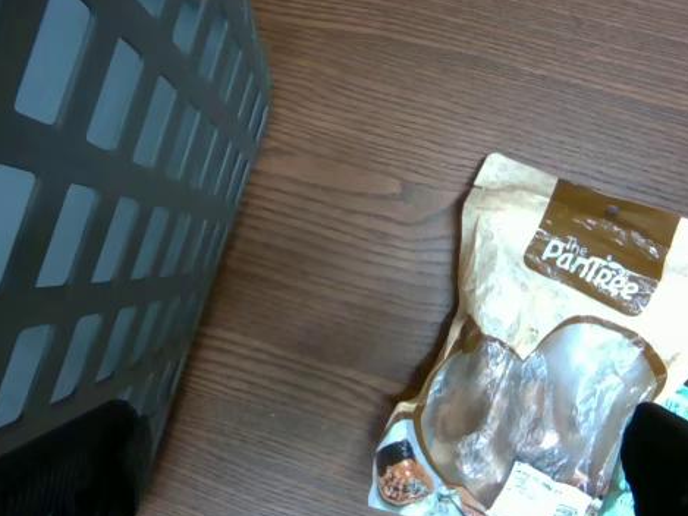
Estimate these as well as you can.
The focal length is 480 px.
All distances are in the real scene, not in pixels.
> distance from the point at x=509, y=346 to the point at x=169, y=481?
23.0 centimetres
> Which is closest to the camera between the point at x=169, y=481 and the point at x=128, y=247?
the point at x=128, y=247
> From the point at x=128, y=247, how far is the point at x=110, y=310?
2.3 centimetres
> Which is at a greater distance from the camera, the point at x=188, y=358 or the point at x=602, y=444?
the point at x=188, y=358
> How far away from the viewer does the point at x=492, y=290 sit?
25.8 centimetres
